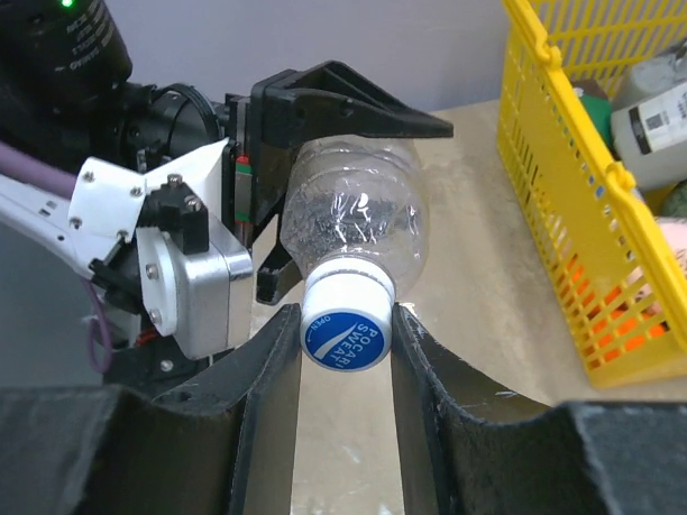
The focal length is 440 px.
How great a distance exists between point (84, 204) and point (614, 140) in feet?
1.84

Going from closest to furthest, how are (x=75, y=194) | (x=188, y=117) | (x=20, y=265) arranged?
(x=75, y=194) < (x=188, y=117) < (x=20, y=265)

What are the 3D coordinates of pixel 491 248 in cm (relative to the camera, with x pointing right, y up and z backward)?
(19.7, 1.2, -58.6)

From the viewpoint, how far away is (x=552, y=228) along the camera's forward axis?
50.2cm

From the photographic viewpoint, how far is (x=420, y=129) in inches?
9.12

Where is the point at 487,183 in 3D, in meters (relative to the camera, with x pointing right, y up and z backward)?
(0.210, 0.108, -0.639)

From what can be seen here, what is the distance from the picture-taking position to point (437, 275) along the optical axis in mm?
573

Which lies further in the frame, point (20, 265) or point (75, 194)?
point (20, 265)

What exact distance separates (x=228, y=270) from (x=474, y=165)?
577mm

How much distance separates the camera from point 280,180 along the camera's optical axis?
0.21 metres

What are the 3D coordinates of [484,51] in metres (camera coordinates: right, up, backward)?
(0.219, 0.321, -0.681)

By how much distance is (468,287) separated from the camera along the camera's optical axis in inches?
22.09

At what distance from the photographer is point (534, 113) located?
48.9 cm

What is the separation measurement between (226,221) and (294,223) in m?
0.04

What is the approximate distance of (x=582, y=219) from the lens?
0.42m

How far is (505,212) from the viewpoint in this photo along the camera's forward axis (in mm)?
611

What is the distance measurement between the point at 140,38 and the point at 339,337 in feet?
1.97

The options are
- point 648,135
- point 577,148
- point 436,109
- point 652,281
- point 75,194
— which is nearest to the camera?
point 75,194

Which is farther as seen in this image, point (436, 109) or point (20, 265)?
point (436, 109)

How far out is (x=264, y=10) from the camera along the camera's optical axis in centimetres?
57.2

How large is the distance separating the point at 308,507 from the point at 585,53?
2.148 ft

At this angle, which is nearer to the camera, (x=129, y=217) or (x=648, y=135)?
(x=129, y=217)

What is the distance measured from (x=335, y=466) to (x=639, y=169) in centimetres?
47.4
